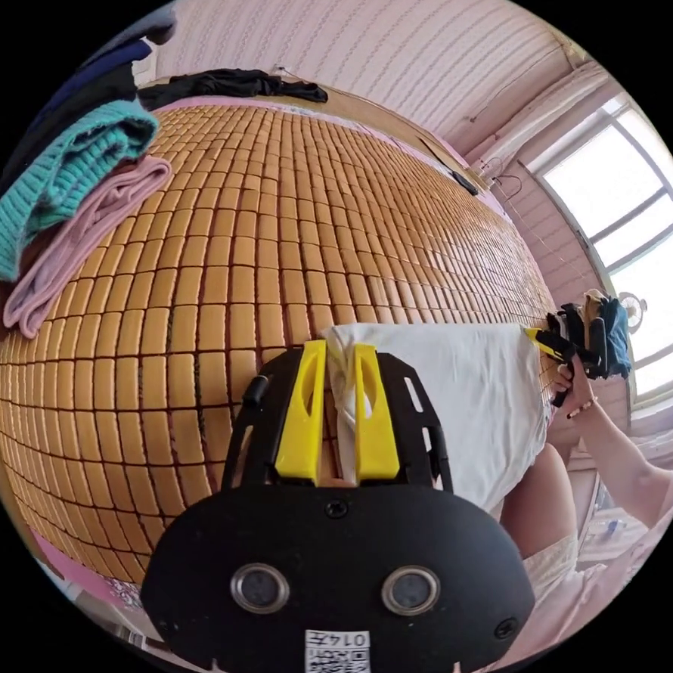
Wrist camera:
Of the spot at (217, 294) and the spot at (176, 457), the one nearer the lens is the spot at (176, 457).
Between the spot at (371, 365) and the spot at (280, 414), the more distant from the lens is the spot at (371, 365).
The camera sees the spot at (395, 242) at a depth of 30.7 cm.
